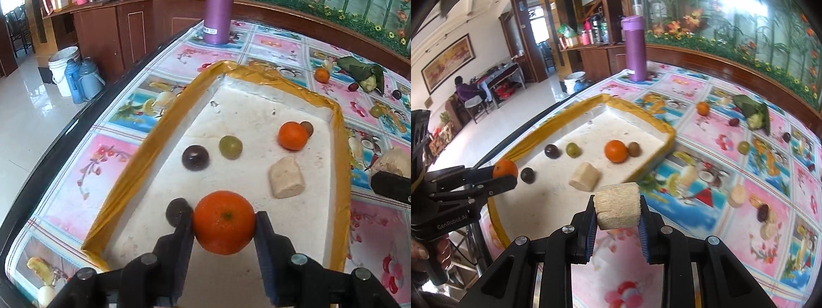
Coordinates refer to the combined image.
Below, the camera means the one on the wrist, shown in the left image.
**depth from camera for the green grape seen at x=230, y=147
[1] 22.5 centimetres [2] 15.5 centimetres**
[1]

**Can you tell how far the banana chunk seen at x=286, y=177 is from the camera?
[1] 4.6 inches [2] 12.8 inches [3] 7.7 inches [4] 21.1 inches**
[3]

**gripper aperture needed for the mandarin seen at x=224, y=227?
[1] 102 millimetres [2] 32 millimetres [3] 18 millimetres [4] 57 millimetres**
[2]

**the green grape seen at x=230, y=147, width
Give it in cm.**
2.5 centimetres

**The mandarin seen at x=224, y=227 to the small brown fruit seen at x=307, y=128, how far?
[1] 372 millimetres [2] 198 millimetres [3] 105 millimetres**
[2]

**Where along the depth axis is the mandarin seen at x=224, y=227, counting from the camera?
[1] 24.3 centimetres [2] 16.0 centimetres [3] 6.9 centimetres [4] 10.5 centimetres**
[4]

